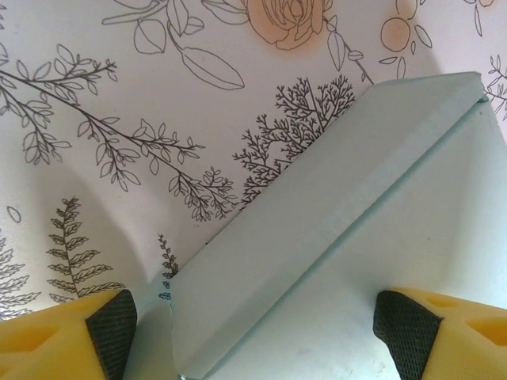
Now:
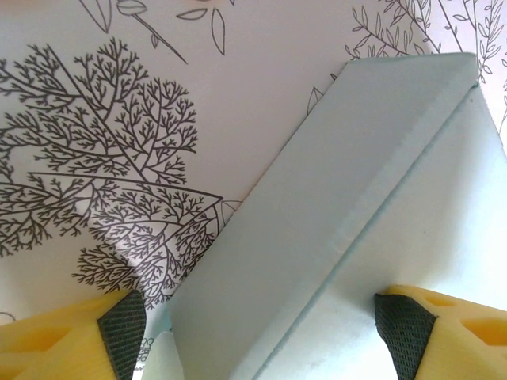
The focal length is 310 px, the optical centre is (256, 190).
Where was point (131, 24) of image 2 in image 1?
[353, 66]
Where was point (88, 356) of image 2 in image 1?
on the gripper
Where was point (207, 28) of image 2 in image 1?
[394, 70]
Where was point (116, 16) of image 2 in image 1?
[346, 61]
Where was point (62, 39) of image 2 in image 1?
[315, 74]
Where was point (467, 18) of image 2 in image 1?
out of view
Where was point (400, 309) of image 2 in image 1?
on the gripper
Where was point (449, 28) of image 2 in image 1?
out of view
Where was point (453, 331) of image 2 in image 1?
on the gripper
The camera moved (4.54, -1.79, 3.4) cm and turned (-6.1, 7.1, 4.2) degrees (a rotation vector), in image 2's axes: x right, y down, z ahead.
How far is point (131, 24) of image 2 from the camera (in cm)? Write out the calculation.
In image 1: (353, 66)
Lens distortion: small
Without the rotation = (353, 66) rotated by (6.1, -7.1, -4.2) degrees = (305, 25)
Shift in x = 305 − 131 = 174 px
Pixels from centre = 305 − 256 = 49 px
Depth = (focal length × move right − pixels from centre × move ahead) / shift = (310 × 4.54 − 49 × 3.4) / 174 = (1407.4 − 166.6) / 174 = 1240.8 / 174 = 7.1 cm
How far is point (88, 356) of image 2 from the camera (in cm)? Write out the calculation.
In image 1: it moves with the camera, so can't triangulate
Estimated depth ≈ 6.6 cm
